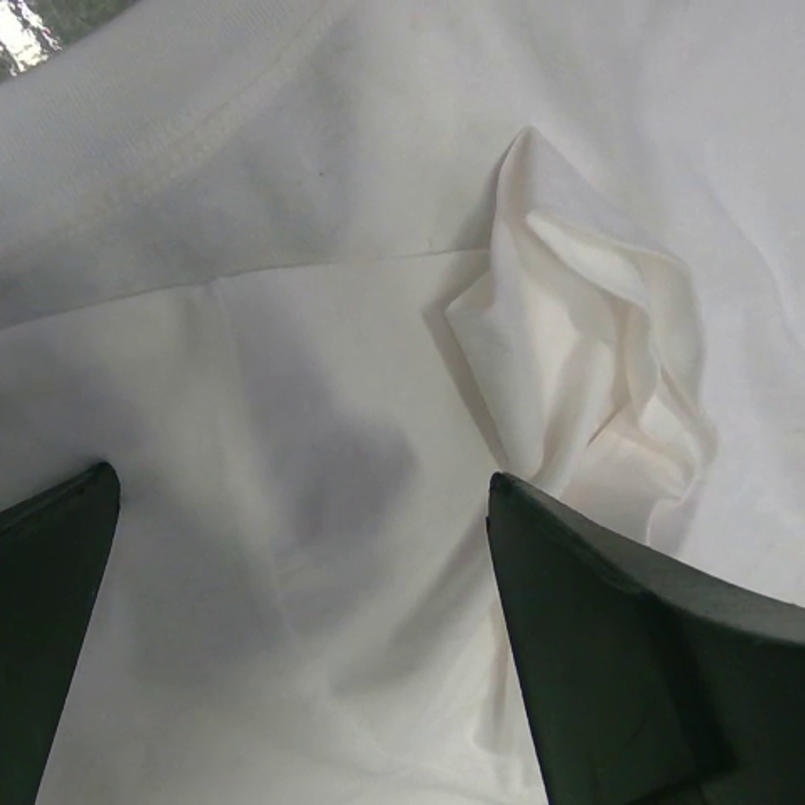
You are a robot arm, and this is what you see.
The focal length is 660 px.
what's the forward distance to the white cloth at (25, 302) from the fingertips along the approach axis
1.9 centimetres
Is the gripper's aim off the white cloth at (25, 302) by no more than 4.1 centimetres? Yes or no?
no
